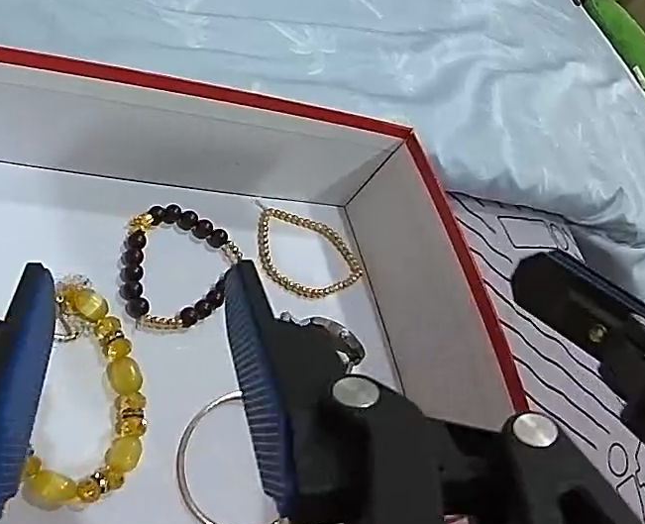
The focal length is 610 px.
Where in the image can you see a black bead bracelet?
[177, 280]

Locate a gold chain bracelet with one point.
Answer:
[311, 261]

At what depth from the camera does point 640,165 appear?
655 millimetres

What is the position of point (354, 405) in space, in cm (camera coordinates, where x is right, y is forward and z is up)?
(0.5, 8.4, -2.0)

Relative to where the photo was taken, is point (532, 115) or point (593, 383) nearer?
point (593, 383)

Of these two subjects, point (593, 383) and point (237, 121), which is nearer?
point (237, 121)

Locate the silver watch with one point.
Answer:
(336, 335)

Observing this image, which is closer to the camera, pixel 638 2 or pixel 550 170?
pixel 550 170

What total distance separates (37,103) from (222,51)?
0.409ft

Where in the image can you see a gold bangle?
[224,476]

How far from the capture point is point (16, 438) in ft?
0.255

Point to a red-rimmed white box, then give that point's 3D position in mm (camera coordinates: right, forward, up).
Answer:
(167, 82), at (-61, 231, 72)

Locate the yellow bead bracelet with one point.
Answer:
[120,402]

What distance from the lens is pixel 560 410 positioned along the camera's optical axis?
0.365 m

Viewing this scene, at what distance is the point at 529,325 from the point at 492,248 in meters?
0.060

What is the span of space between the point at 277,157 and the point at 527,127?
0.288 meters

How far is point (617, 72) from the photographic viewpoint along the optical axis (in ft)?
2.842

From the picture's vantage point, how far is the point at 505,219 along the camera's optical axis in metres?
0.446

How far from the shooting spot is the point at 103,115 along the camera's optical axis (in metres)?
0.231

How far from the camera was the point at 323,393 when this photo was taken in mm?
89

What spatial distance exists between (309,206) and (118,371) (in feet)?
0.491

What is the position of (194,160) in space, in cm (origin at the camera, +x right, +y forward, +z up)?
(-5.9, 27.3, 4.6)

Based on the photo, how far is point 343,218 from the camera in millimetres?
343
